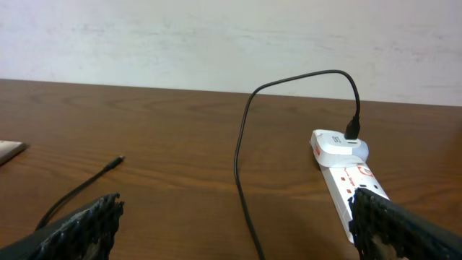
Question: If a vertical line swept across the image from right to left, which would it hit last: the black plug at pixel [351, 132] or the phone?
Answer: the phone

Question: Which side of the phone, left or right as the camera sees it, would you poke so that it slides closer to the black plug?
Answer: left

